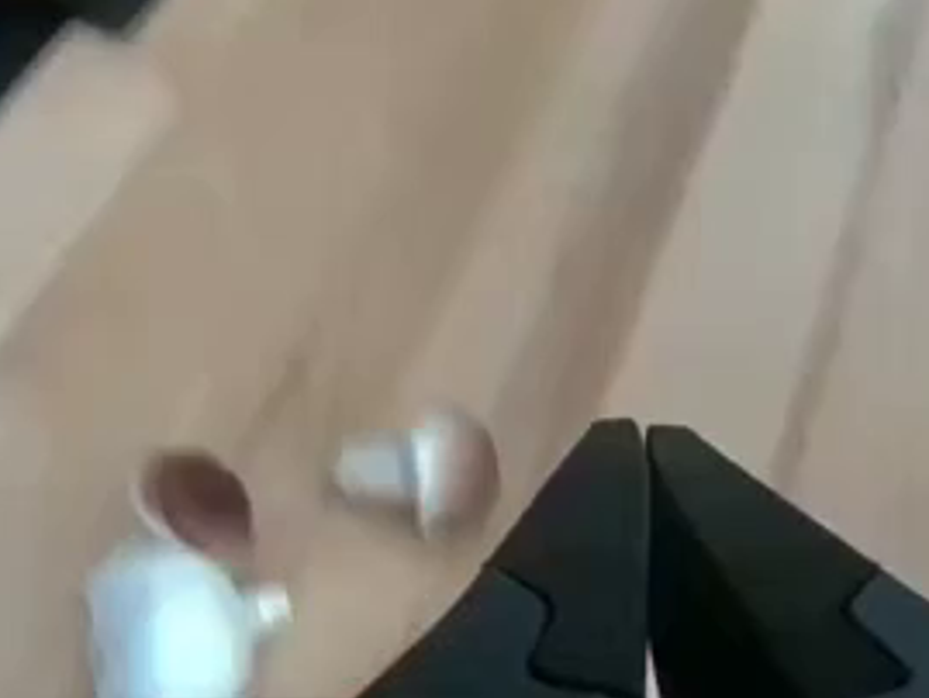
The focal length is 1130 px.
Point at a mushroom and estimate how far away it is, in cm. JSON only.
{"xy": [416, 468], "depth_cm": 22.7}
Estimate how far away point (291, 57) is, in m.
0.32
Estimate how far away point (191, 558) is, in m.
0.21
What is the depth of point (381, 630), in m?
0.23
